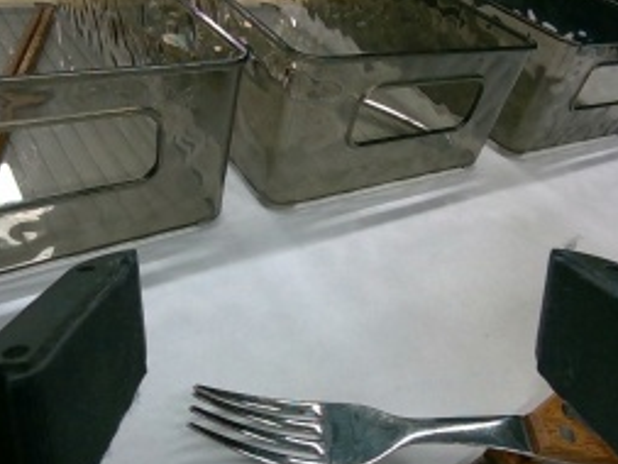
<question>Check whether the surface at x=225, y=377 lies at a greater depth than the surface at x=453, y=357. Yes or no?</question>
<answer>no</answer>
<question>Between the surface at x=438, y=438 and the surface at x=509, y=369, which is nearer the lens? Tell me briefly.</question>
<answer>The surface at x=438, y=438 is closer.</answer>
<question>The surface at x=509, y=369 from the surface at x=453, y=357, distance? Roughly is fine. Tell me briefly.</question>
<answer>Just about 1 in.</answer>
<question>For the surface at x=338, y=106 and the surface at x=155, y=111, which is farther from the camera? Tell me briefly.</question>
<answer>The surface at x=338, y=106 sits farther back.</answer>
